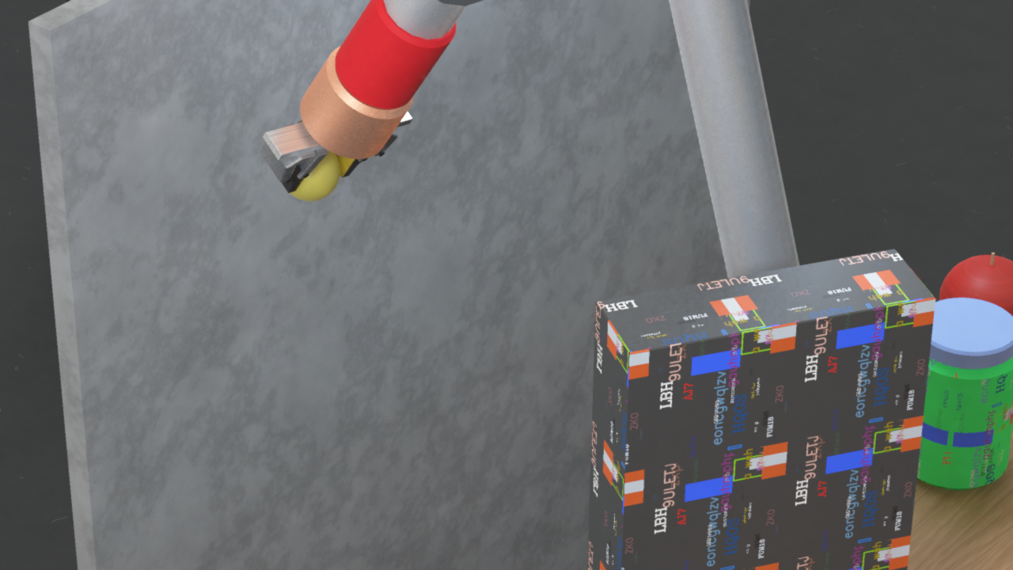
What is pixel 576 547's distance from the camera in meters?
2.699

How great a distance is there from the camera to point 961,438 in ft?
6.863

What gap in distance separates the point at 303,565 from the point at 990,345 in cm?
60.3

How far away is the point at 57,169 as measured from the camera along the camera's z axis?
6.391 feet

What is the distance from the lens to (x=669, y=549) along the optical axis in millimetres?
1812

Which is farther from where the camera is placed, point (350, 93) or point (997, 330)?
point (997, 330)

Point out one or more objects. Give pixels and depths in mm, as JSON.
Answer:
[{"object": "jar", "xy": [968, 396], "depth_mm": 2072}]

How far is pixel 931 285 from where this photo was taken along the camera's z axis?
3837 mm

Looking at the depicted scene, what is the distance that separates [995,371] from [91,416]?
2.090ft

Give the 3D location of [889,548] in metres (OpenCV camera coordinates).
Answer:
(0.244, 0.168, 1.871)

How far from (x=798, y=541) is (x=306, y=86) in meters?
0.530

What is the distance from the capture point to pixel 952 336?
6.804ft

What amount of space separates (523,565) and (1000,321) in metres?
0.676

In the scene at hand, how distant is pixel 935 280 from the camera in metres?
3.846

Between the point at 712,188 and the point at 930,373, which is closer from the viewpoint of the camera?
the point at 712,188

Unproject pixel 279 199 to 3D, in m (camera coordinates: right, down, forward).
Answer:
(-0.166, -0.063, 2.148)

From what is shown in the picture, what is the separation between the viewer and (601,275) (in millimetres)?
2562
